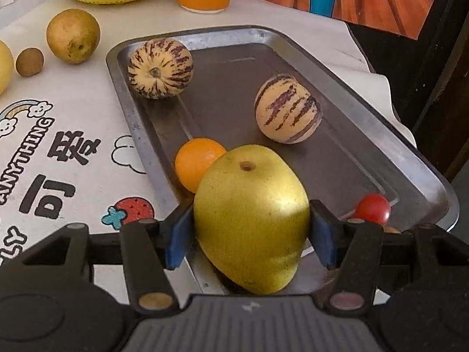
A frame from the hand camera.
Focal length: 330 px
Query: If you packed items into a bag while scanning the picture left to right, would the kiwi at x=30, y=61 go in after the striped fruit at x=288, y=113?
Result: No.
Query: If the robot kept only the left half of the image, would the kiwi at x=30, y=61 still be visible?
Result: Yes.
